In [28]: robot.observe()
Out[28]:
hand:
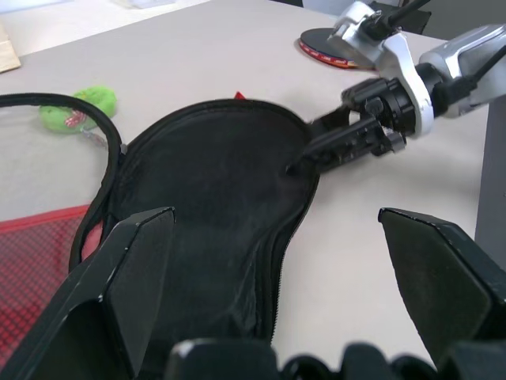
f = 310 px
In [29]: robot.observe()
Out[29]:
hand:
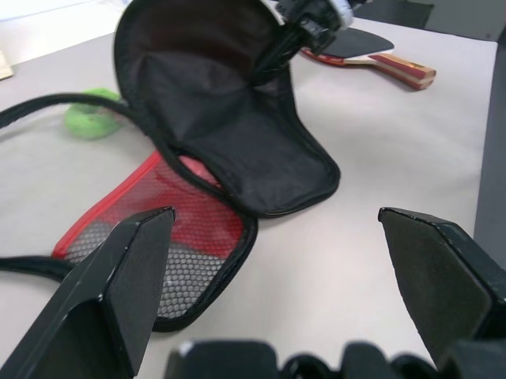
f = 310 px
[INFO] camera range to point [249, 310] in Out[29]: 200 millimeters
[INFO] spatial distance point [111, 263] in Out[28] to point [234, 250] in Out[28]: 165 millimeters
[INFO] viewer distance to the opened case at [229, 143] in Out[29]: 305 millimeters
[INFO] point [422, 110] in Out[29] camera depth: 386 millimeters
